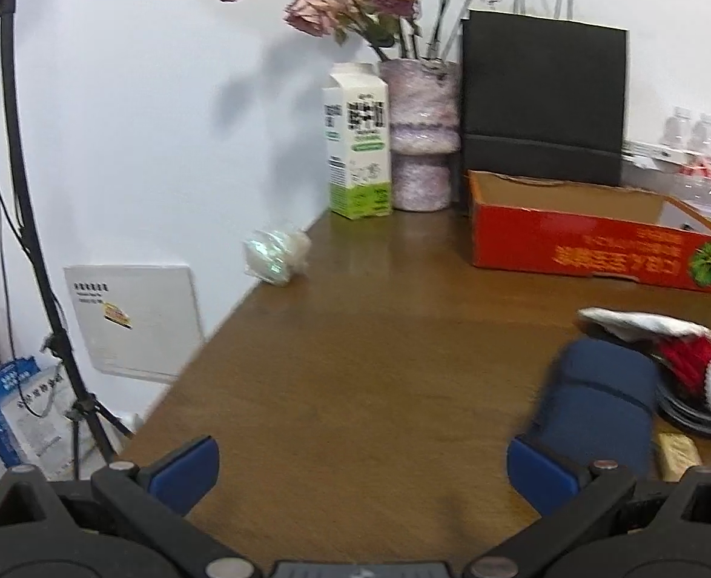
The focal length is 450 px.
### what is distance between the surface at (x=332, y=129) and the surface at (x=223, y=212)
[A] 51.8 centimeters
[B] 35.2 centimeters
B

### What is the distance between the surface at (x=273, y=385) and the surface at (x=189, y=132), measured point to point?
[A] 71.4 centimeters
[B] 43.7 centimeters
A

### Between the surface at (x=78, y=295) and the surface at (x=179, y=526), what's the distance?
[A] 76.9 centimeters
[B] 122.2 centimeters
B

